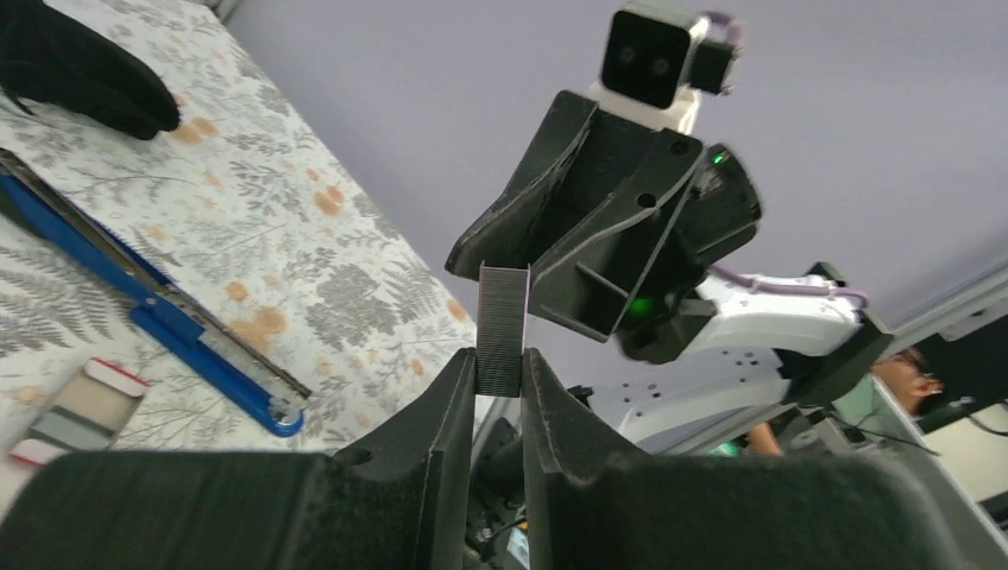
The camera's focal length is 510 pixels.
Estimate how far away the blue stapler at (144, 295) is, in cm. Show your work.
True size ~ 3.6 cm
Endpoints: (130, 313), (162, 273)
Size in the image = sqrt((162 - 130)**2 + (313 - 273)**2) = 51 px
Depth = focal length * true size / size in the image = 510 * 3.6 / 51 = 36.0 cm
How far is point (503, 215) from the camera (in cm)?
19.6
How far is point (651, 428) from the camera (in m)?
0.507
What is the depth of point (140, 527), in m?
0.030
